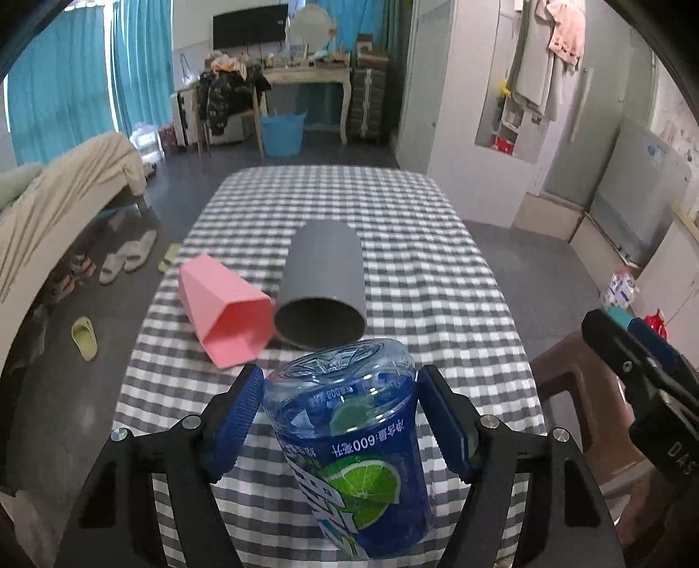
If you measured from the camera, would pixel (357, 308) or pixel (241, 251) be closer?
Pixel (357, 308)
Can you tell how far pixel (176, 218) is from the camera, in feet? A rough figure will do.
4 feet
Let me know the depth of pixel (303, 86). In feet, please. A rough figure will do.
6 feet
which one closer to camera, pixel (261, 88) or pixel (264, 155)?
Pixel (261, 88)
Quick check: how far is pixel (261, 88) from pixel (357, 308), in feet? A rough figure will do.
7 feet
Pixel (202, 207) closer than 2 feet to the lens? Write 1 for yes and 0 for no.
0
